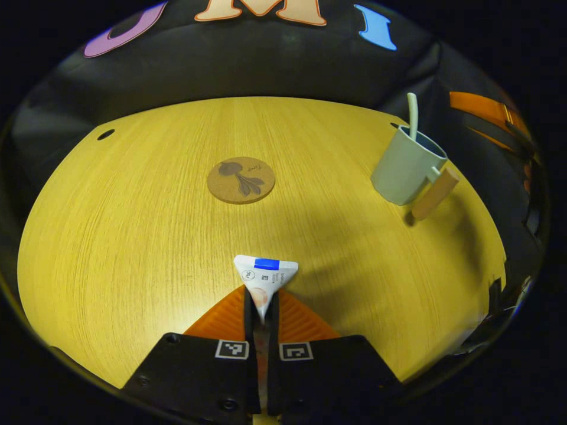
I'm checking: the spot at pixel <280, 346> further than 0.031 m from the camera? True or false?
True.
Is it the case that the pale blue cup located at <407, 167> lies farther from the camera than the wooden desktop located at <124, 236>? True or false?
True.
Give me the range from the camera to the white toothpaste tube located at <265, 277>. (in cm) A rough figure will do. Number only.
13
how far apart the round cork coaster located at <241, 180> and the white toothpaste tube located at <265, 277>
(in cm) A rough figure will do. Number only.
14
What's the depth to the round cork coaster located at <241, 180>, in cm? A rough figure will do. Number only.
22
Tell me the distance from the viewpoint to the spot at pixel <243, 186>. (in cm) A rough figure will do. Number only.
21
